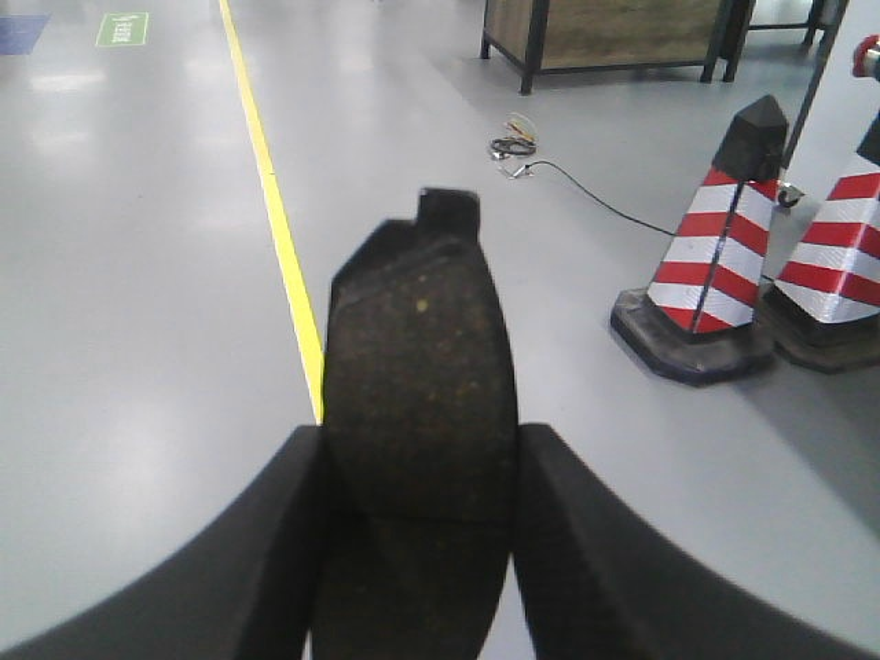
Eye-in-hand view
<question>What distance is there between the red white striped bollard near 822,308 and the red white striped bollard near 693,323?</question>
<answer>Just about 37.3 cm.</answer>
